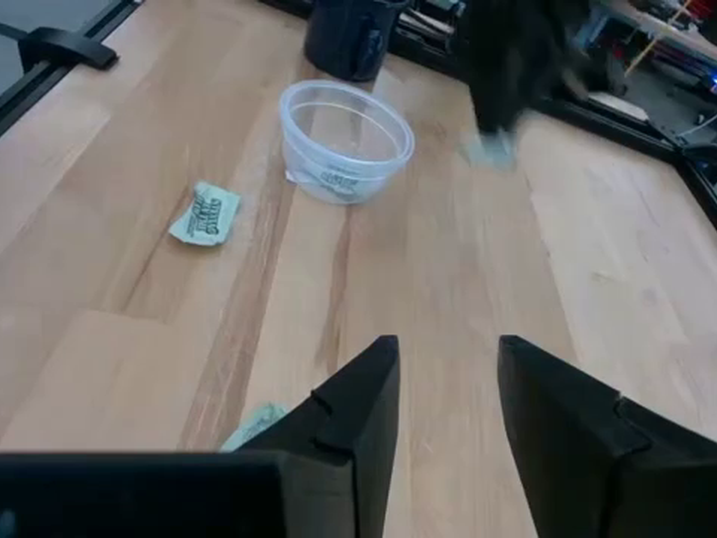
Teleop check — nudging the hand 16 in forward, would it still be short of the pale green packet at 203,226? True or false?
False.
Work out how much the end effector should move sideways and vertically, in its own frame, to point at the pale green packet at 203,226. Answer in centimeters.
Left by 13.8 cm, then down by 2.5 cm.
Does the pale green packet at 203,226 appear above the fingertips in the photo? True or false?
True.
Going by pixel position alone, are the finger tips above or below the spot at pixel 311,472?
Above.
